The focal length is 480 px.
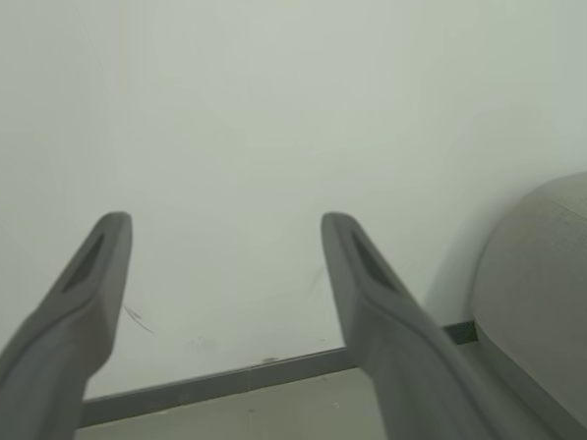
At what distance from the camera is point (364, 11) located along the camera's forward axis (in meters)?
0.549

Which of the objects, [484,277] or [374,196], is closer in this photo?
[374,196]

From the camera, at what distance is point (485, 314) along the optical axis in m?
0.770

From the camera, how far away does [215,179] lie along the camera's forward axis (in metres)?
0.589

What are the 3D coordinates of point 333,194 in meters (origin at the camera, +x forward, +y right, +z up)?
(0.662, 0.054, 0.034)

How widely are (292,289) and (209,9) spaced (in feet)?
1.339

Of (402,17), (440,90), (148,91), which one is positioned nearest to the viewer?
(148,91)

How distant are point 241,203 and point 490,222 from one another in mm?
405

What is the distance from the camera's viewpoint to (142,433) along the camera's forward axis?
704mm

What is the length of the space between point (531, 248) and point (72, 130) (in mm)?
590

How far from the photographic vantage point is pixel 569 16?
0.643 meters

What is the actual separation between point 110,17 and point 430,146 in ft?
1.462

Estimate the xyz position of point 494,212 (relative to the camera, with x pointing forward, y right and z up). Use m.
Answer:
(0.776, 0.305, 0.013)

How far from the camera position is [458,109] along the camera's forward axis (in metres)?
0.660

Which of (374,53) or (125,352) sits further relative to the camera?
(125,352)

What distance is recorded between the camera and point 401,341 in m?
0.077

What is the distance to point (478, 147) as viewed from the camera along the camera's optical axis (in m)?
0.703

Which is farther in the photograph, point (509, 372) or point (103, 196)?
point (509, 372)

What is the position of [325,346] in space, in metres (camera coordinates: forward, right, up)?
(0.800, 0.050, -0.198)

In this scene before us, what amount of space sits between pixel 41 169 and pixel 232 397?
460mm

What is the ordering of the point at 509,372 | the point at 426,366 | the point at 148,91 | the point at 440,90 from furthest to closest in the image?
the point at 509,372
the point at 440,90
the point at 148,91
the point at 426,366

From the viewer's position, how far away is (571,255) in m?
0.614

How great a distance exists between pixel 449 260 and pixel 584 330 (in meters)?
0.223
